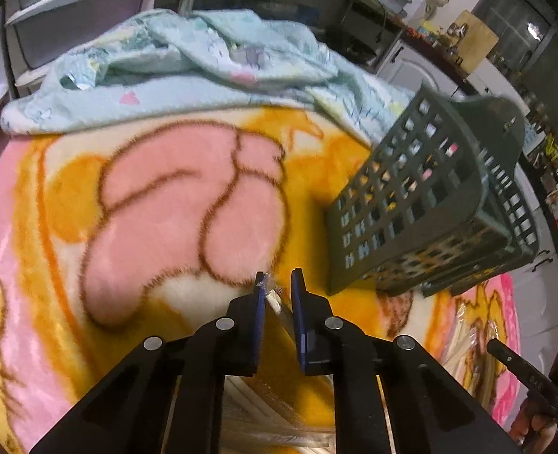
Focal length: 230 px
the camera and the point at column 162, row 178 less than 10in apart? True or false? True
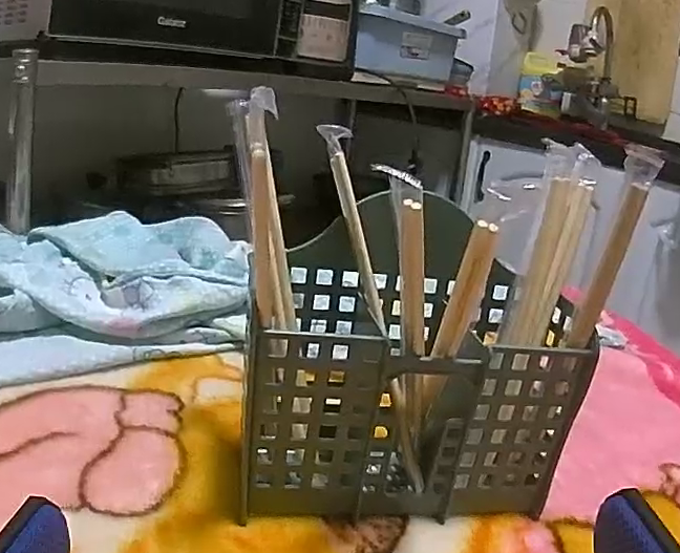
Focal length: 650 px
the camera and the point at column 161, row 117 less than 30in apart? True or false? False
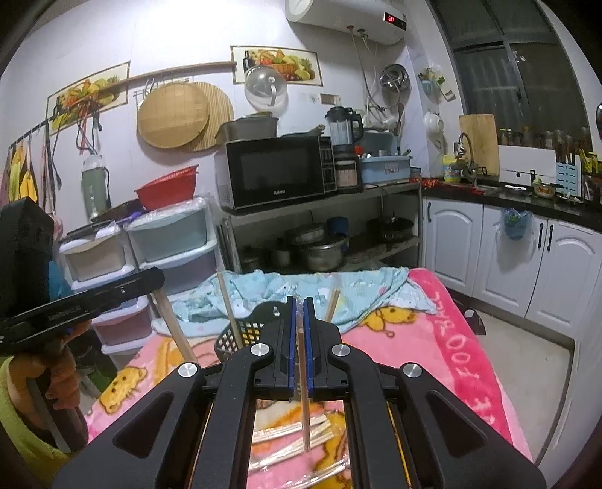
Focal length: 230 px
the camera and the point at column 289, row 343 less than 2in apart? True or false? False
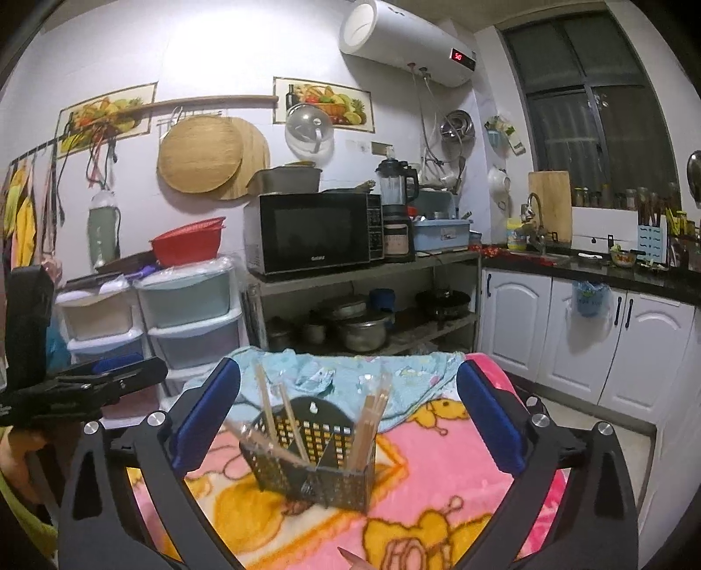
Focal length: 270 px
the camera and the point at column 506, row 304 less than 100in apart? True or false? True
